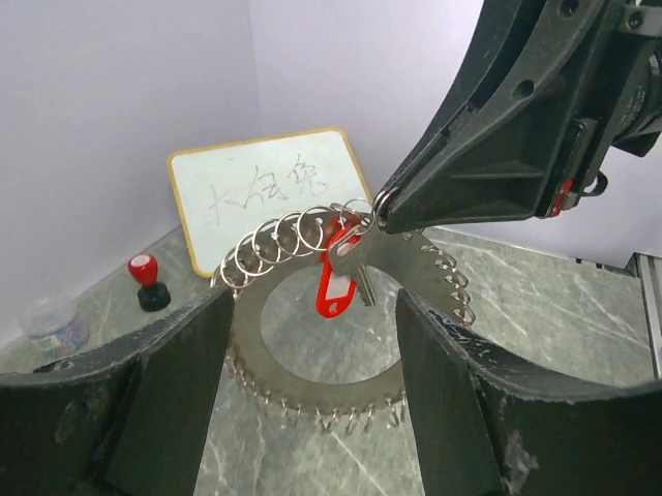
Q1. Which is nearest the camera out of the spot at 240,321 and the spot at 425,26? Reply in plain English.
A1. The spot at 240,321 is the nearer one.

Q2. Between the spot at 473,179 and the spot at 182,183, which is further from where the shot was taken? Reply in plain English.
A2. The spot at 182,183 is the farther one.

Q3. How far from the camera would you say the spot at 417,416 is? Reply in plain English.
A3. It's about 116 millimeters away.

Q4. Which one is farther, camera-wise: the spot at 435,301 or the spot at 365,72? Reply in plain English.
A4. That would be the spot at 365,72.

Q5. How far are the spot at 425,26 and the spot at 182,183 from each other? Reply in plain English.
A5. Close to 436 millimeters.

